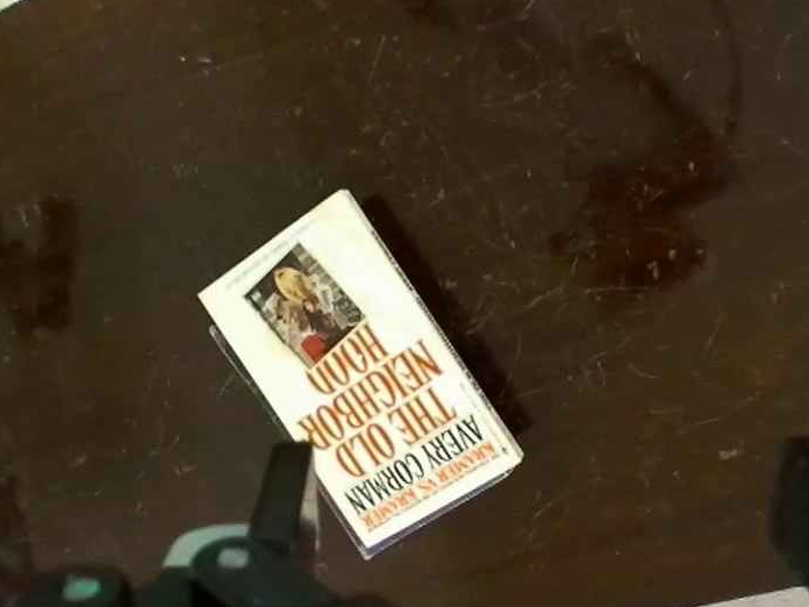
> How long is it, the top book?
a: 370 mm
b: 182 mm
b: 182 mm
> Set the gripper width for the top book: how wide is it?
a: 43 mm
b: 110 mm
c: 175 mm
d: 69 mm
b: 110 mm
